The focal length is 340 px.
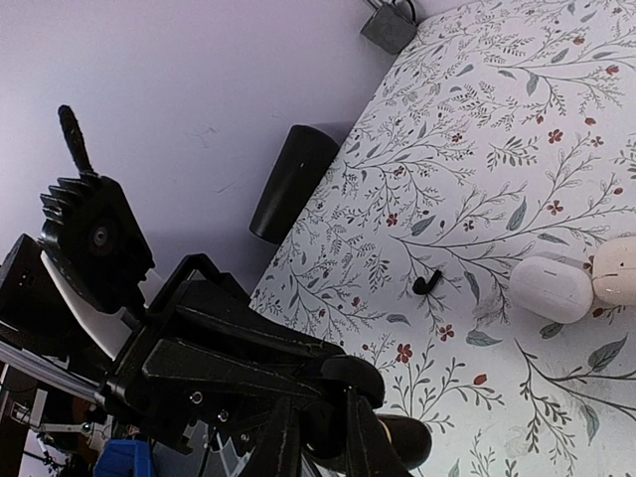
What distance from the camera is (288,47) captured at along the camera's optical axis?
1.928 ft

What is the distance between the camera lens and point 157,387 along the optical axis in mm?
128

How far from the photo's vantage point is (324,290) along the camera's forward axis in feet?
1.419

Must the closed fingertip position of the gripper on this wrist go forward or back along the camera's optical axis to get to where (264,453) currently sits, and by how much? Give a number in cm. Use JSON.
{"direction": "back", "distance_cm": 3.0}

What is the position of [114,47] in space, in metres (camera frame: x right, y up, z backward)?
(-0.355, 0.329, -0.451)

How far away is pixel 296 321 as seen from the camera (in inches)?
17.49

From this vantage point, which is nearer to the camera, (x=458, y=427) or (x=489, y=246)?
(x=458, y=427)

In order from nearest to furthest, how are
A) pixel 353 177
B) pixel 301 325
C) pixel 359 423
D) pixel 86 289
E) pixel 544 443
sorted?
pixel 359 423 < pixel 86 289 < pixel 544 443 < pixel 301 325 < pixel 353 177

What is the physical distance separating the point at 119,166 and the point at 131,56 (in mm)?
198

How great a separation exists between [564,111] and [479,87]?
0.140 meters

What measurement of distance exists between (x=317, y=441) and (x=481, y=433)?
0.183m

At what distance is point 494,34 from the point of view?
1.289 feet

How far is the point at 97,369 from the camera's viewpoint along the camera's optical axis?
20.7 cm

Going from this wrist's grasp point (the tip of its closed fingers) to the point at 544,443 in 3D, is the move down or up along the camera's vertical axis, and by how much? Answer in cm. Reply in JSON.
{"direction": "down", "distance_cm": 8.2}

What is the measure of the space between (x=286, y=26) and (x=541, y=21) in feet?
1.495

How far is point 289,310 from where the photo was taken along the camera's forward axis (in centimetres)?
47.1

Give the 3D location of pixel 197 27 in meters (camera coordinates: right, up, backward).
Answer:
(-0.220, 0.377, -0.504)

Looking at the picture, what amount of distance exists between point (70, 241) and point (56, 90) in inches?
22.01

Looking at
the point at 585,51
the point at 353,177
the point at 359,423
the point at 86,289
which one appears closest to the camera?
the point at 359,423

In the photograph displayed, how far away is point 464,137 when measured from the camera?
358 millimetres

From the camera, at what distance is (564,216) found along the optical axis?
223mm

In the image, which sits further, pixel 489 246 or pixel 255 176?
pixel 255 176

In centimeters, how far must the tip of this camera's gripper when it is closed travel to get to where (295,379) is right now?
2.9

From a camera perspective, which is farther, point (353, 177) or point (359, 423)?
point (353, 177)

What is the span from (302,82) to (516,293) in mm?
557

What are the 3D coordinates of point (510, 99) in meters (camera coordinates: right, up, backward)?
(0.217, 0.155, -0.322)

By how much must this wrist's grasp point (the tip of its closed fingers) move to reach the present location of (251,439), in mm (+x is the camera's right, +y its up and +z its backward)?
(-87, -207, -281)
